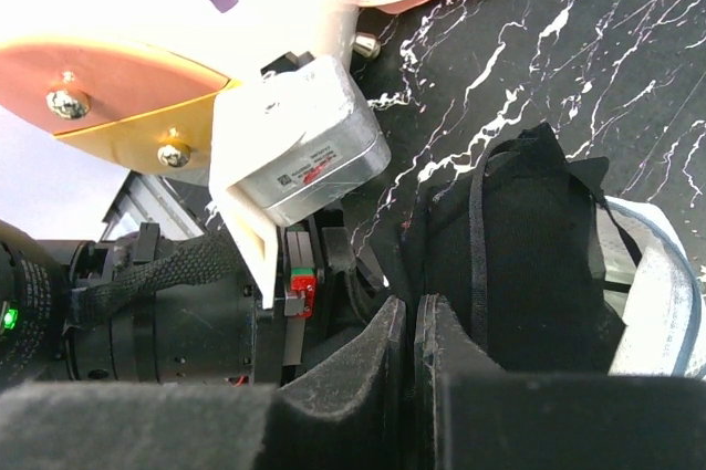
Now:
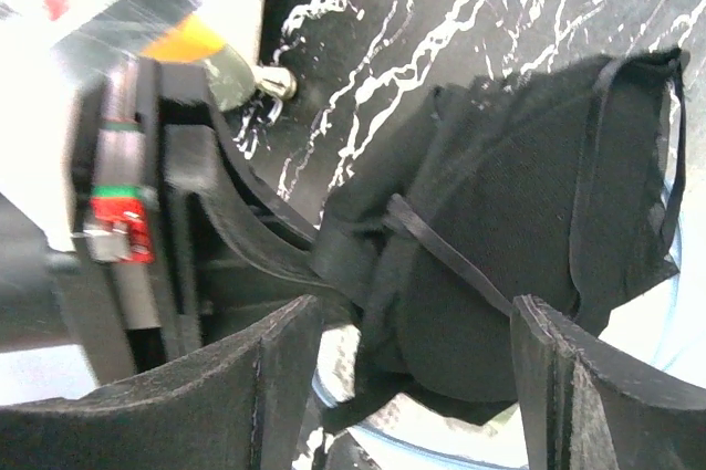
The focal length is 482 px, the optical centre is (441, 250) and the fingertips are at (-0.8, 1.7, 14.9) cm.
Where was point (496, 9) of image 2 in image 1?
[540, 109]
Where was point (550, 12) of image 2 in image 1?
[587, 113]
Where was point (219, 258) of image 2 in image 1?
[342, 316]
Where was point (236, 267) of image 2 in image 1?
[350, 322]
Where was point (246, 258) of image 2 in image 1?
[360, 316]
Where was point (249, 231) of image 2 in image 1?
[363, 297]
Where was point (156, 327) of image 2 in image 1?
[298, 365]
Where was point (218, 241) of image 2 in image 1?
[346, 304]
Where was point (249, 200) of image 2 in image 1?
[359, 277]
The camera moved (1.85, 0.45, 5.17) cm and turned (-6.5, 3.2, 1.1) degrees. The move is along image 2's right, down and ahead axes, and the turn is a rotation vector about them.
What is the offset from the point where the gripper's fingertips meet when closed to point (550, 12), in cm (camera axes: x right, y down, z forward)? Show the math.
Same point in image 1: (587, 113)
Lens distortion: small
With the camera's turn undone = (587, 113) rotated by (6.5, -3.2, -1.1) degrees = (560, 52)
Parallax in y = 52 - 12 = 40 px
Pixels from centre = 52 - 250 = -198 px
Depth = (focal length * move down - pixels from centre * move ahead) / parallax = (482 * 0.45 - (-198) * 5.17) / 40 = (216.9 - (-1023.66)) / 40 = 1240.56 / 40 = 31.0 cm
Right of the camera ~ 7.1 cm
Down from the camera ~ -15.5 cm
From the fingertips = (right, down, depth) - fingertips = (7.1, -15.5, 31.0) - (-0.8, 1.7, 14.9) = (7.9, -17.2, 16.1) cm
Would closing now pinch that exact spot? no
